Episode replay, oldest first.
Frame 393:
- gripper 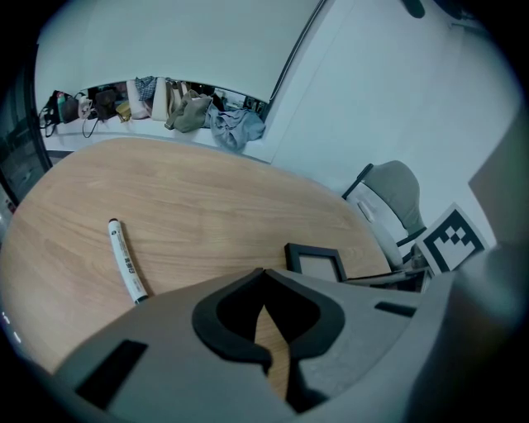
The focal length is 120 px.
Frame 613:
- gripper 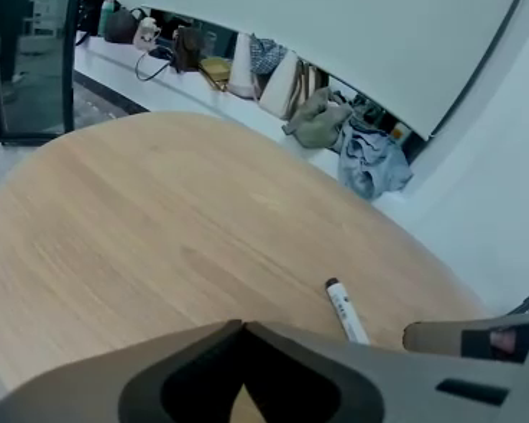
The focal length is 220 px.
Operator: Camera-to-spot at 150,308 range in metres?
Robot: From where the picture was taken, the spot at 150,308 is about 0.128 m away.
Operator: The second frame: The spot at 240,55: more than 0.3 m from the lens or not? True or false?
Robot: true
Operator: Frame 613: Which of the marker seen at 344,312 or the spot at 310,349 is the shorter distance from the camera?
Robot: Of the two, the marker seen at 344,312 and the spot at 310,349, the one nearest the camera is the spot at 310,349.
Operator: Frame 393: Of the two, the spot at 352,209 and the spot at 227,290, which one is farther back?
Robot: Looking at the spot at 352,209 and the spot at 227,290, the one further back is the spot at 352,209.
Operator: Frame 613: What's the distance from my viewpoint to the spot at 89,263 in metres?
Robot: Measured from the camera, the spot at 89,263 is 0.125 m away.
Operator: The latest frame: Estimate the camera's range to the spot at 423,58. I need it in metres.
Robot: The camera is separated from the spot at 423,58 by 0.666 m.
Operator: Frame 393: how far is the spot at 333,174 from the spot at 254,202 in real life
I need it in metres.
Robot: The straight-line distance between the spot at 254,202 and the spot at 333,174 is 0.933 m.
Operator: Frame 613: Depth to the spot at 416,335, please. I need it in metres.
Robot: Relative to the camera, the spot at 416,335 sits at a depth of 0.130 m.
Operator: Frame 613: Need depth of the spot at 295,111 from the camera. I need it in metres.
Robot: The z-distance from the camera to the spot at 295,111 is 0.816 m.
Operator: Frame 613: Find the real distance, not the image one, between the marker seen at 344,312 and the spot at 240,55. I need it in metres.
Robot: The 3D distance between the marker seen at 344,312 and the spot at 240,55 comes to 0.881 m.
